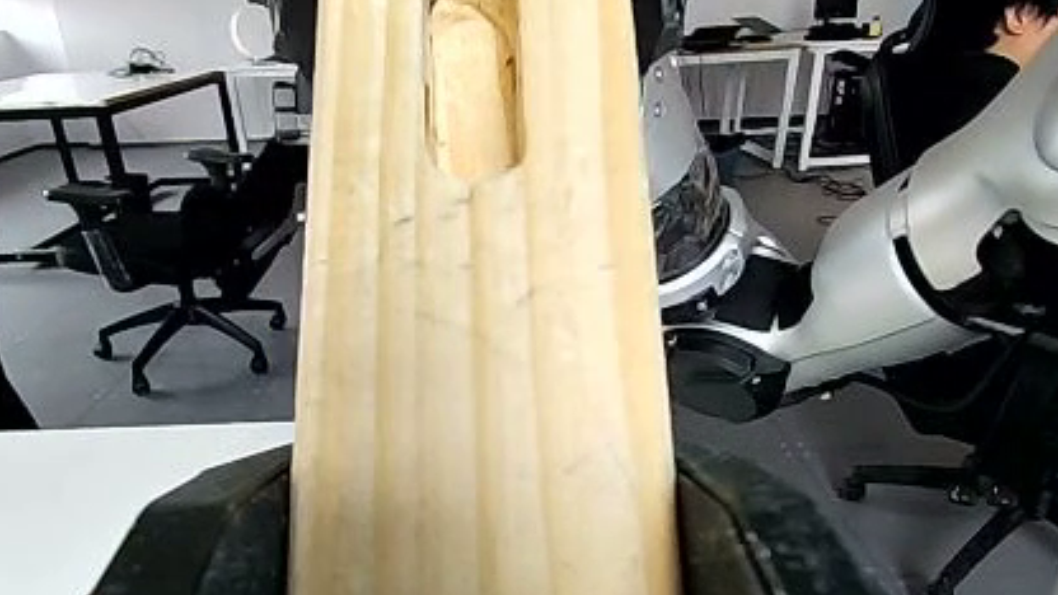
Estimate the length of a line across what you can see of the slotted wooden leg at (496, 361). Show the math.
True span ≈ 3.8 cm
Edge pixels: (301, 361), (662, 361)
Span in the image = 662 − 301 = 361 px
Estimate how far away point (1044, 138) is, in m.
0.274
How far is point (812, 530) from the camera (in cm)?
6.6
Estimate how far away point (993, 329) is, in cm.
31.8
